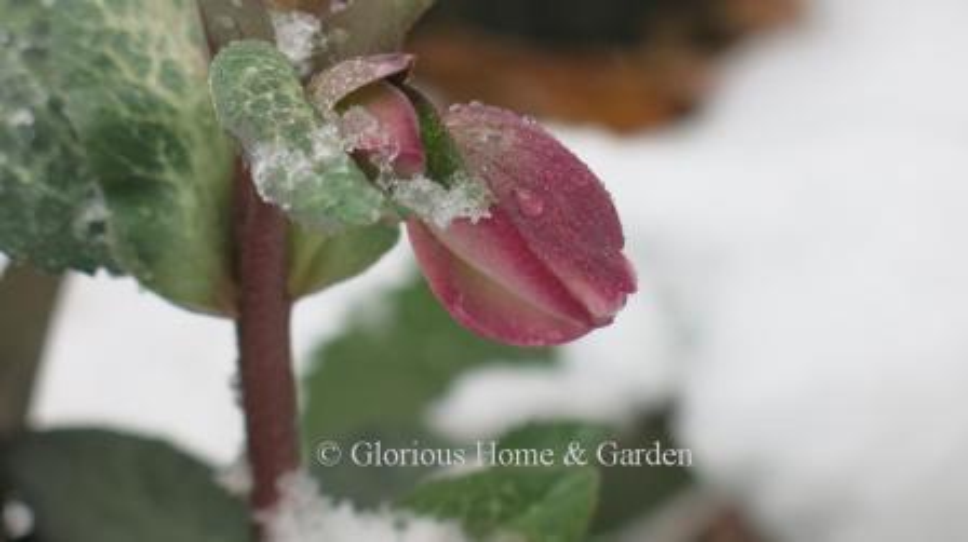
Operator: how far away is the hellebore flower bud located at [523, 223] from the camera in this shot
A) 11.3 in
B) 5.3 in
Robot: A
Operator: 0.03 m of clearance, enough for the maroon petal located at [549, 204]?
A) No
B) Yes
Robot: B
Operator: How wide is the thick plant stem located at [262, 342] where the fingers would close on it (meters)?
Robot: 0.006 m
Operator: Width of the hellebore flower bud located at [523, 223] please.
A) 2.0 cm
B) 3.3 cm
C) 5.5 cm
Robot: A
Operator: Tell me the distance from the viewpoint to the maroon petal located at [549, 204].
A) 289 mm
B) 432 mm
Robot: A
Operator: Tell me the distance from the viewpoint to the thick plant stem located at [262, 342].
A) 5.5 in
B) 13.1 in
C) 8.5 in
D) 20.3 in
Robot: B
